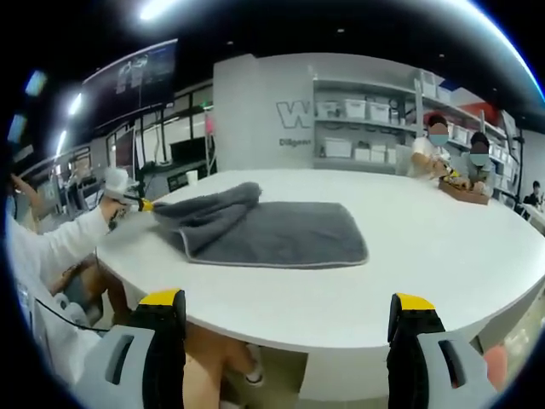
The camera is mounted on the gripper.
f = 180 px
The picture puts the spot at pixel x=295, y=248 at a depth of 14 inches.
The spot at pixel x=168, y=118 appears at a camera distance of 130 inches.
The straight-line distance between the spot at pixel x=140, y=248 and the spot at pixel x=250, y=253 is 13 inches.
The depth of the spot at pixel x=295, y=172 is 45 inches.
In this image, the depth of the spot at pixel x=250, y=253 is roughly 14 inches.
